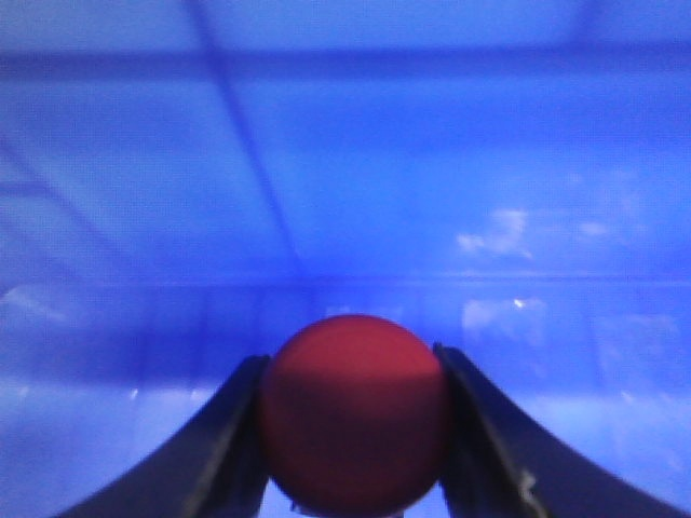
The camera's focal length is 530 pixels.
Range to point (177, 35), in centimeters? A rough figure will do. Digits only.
10
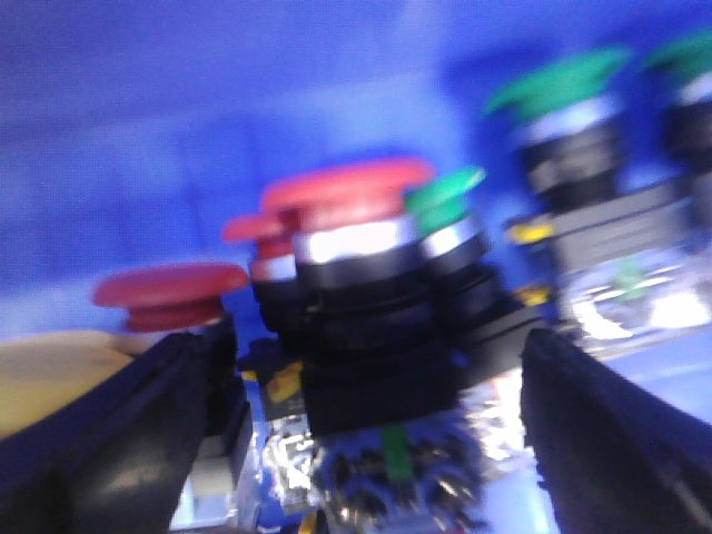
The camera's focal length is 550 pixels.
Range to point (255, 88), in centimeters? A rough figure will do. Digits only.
16
